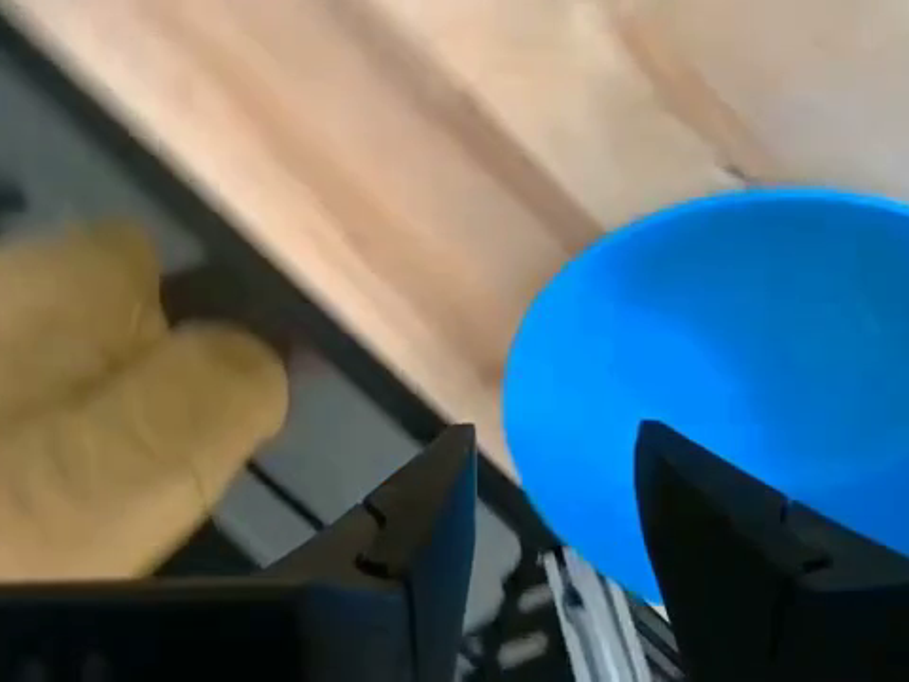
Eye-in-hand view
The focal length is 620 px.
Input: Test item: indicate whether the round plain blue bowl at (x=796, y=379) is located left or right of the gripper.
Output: Right.
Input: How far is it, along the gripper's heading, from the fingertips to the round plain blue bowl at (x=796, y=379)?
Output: 6.7 centimetres.
